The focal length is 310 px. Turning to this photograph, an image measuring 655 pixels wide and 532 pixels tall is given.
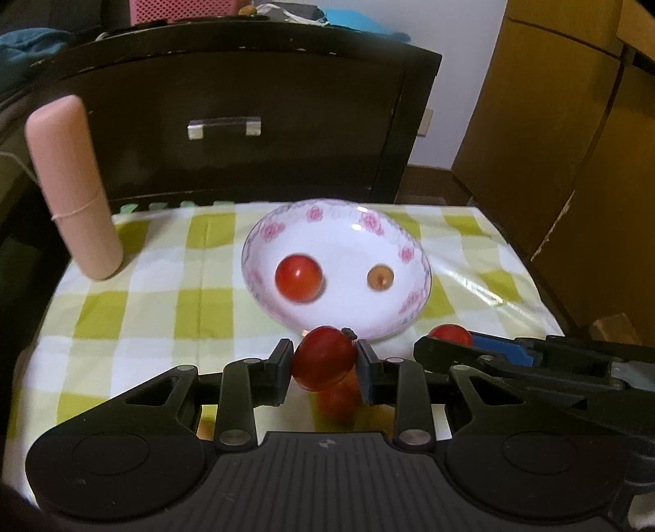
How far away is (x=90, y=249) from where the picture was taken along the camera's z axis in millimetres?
233

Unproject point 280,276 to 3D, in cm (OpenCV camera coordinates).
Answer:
(-4.0, -0.1, 26.6)

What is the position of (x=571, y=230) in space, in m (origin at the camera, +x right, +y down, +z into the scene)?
(0.581, -0.112, 0.550)

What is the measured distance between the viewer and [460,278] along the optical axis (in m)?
0.339

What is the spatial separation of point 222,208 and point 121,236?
5.30 inches

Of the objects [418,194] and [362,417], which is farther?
[418,194]

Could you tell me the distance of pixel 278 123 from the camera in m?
0.358

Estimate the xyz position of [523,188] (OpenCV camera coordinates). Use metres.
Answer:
(0.533, -0.242, 0.682)

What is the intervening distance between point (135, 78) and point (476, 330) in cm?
48.3

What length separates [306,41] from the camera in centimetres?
28.0

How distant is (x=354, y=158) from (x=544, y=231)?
1.826 feet

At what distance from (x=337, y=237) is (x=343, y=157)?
15.0 cm

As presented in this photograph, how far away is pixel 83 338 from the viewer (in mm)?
219

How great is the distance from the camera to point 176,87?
0.280m

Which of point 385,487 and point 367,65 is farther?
point 367,65

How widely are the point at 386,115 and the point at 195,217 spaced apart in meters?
0.290

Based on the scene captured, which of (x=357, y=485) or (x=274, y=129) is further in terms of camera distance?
(x=274, y=129)

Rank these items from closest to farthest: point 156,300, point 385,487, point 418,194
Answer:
point 385,487 < point 156,300 < point 418,194

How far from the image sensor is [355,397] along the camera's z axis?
220 mm

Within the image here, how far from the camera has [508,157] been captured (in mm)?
712

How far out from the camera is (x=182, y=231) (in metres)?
0.330

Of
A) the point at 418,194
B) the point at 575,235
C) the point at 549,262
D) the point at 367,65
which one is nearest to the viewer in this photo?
the point at 367,65

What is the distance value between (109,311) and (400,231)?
0.320 metres
